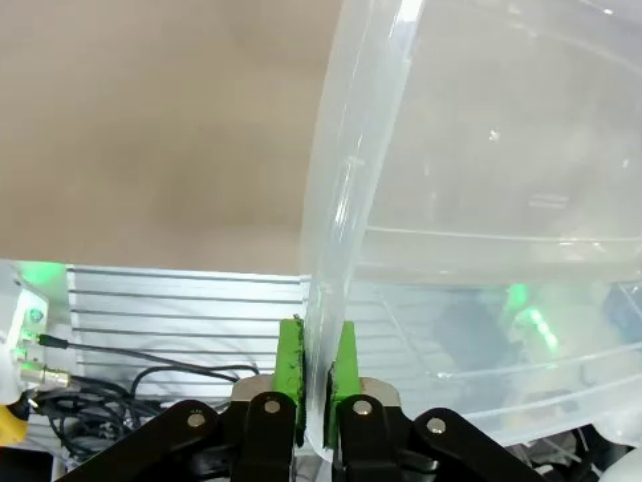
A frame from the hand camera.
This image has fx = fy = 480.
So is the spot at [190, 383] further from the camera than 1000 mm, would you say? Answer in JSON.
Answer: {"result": false}
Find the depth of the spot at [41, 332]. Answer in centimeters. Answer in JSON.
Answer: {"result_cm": 48.2}
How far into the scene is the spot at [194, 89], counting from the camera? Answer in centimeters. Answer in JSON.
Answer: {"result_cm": 28.3}
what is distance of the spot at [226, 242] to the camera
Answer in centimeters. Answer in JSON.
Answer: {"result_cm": 34.9}
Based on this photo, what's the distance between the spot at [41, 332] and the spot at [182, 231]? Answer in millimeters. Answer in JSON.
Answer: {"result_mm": 287}
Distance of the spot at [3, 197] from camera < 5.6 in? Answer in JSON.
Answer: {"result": false}
